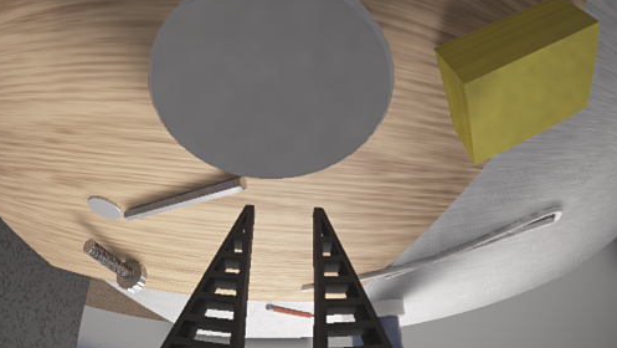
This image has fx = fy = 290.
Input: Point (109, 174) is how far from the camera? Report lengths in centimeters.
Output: 11.9
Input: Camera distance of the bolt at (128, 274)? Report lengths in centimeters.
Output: 18.7
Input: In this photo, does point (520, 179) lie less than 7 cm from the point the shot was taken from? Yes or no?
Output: No.
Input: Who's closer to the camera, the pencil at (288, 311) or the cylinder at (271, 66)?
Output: cylinder
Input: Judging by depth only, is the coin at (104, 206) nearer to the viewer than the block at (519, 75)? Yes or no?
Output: No.
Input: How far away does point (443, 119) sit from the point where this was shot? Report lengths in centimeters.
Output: 10.8
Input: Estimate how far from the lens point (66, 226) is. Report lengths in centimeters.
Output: 16.2
